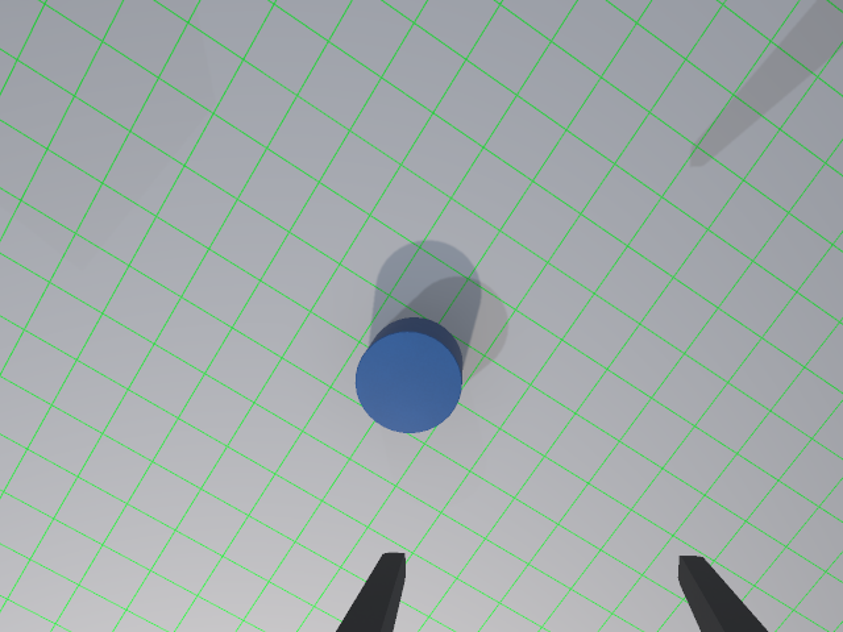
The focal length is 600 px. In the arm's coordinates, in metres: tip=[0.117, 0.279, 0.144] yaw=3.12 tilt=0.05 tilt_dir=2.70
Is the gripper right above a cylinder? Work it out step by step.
Cylinder: at (410, 375)
Spot straight below the gripper: (504, 379)
Error right in the image ≈ -0.041 m
Error up in the image ≈ 0.011 m
Image right, in the arm's axes = (cos(yaw), sin(yaw)) = (cos(3.12), sin(3.12)) = (-1.000, 0.022)
Image up, in the arm's axes = (-sin(yaw), cos(yaw)) = (-0.022, -1.000)
Move = error right * image right + error up * image up = -0.041 * (-1.000, 0.022) + 0.011 * (-0.022, -1.000) = (0.041, -0.012) m
Goal = tip + move = (0.117, 0.279) + (0.041, -0.012) = (0.158, 0.267) m
Length of the move = sqrt(0.041^2 + (-0.012)^2) = 0.043 m
Lined up (within 0.02 m)? 0.043 >= 0.02, so no
